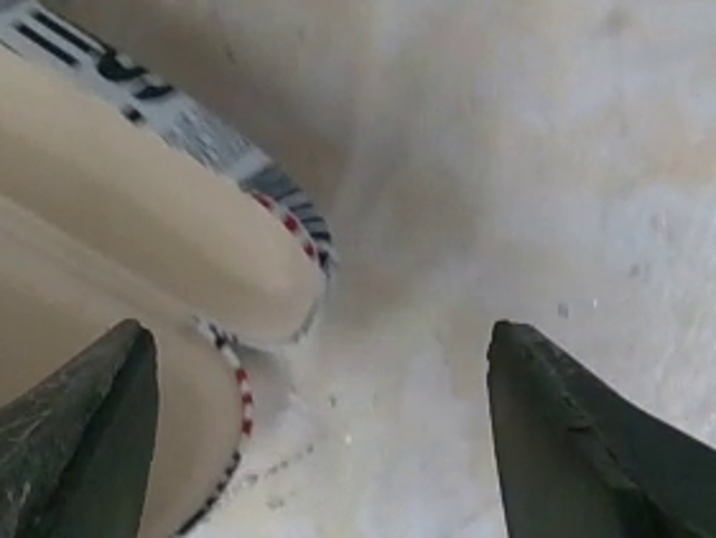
<question>Range to point x=360, y=243? Use a full sentence.</question>
<answer>The distance between the lens and point x=360, y=243 is 8.6 inches.</answer>
<question>For this photo, is point x=113, y=399 or point x=556, y=98 closer to the camera? Use a full sentence.</question>
<answer>In the depth comparison of point x=113, y=399 and point x=556, y=98, the closer one is point x=113, y=399.</answer>
<question>What distance separates point x=238, y=529 from the camera? Use a full sentence.</question>
<answer>Point x=238, y=529 has a depth from the camera of 9.2 inches.</answer>
<question>distance from point x=238, y=529 to point x=452, y=161? Use a full sentence.</question>
<answer>Going straight from point x=238, y=529 to point x=452, y=161 covers 3.8 inches.</answer>
<question>What's the depth of point x=452, y=161 in this frame? Use a full sentence.</question>
<answer>The camera's distance to point x=452, y=161 comes out to 8.4 inches.</answer>
